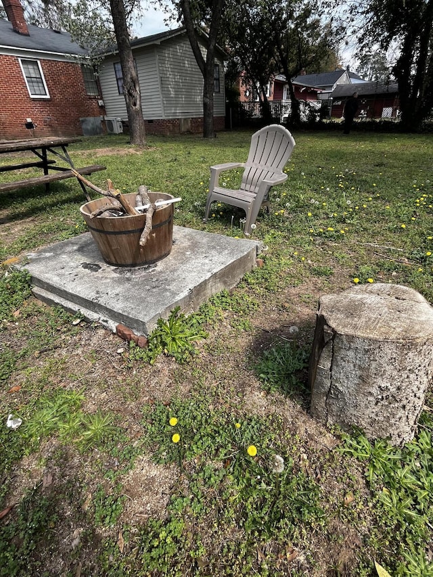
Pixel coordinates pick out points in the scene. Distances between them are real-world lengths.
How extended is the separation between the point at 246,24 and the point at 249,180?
17.7 meters

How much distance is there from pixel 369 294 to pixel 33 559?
5.73ft

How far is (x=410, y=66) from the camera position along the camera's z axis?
43.2ft

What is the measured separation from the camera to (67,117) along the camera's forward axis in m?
14.3

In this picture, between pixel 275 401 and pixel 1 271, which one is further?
pixel 1 271

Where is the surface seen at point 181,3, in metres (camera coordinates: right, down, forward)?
(-1.18, -9.62, 10.42)

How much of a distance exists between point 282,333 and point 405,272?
144cm

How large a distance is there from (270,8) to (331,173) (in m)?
14.7

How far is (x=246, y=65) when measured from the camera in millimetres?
18156

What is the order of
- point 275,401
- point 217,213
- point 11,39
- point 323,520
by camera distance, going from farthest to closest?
point 11,39, point 217,213, point 275,401, point 323,520

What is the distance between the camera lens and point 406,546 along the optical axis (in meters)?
1.12

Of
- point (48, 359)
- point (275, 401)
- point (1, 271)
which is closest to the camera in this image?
point (275, 401)

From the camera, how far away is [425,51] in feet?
40.8

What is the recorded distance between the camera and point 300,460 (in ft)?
4.63

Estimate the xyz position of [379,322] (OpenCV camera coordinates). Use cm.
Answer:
(66, 14, 125)

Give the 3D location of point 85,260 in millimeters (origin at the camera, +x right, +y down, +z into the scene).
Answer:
(-1183, -251, 2789)

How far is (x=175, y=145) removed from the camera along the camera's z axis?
1059 centimetres

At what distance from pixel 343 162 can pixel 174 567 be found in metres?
7.99

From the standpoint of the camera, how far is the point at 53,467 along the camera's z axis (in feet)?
4.70

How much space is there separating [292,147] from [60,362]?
3180 millimetres

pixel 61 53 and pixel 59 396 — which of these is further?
pixel 61 53

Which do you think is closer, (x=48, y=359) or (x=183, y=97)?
(x=48, y=359)

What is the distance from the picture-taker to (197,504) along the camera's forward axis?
127 cm
